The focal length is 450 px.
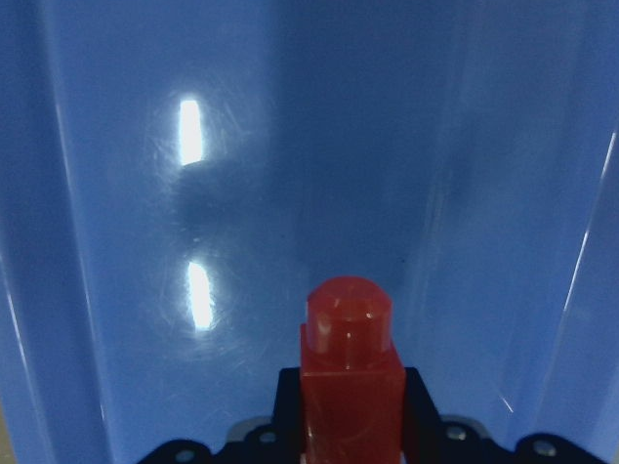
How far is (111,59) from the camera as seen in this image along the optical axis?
0.15 m

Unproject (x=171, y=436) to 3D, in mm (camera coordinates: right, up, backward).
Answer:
(-66, -97, -216)

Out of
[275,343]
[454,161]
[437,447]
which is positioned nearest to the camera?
[437,447]

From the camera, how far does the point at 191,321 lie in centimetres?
19.4

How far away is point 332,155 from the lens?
0.573 feet

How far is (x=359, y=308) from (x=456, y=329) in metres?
0.10

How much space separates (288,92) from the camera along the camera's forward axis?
16.5 centimetres

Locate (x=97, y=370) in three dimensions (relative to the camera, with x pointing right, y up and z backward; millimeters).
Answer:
(-92, -60, -197)

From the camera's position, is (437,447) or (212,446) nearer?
(437,447)

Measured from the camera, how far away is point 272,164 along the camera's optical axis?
0.17 m

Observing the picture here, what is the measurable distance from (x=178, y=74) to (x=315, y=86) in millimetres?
49

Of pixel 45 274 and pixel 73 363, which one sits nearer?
pixel 45 274

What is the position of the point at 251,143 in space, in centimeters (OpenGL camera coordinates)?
(-2.2, 3.3, -17.0)

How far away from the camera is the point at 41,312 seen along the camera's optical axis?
165mm

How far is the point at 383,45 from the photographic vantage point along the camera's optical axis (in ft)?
0.53

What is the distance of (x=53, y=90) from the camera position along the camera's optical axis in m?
0.15

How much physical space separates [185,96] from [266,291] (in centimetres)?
8.4

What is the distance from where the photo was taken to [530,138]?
18.0cm

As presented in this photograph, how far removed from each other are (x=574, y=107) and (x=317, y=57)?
103 millimetres

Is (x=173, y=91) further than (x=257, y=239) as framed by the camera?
No

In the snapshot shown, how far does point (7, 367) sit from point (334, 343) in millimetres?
118

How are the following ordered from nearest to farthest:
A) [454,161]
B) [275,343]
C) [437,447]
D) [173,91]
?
1. [437,447]
2. [173,91]
3. [454,161]
4. [275,343]

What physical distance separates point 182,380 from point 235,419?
0.03 metres
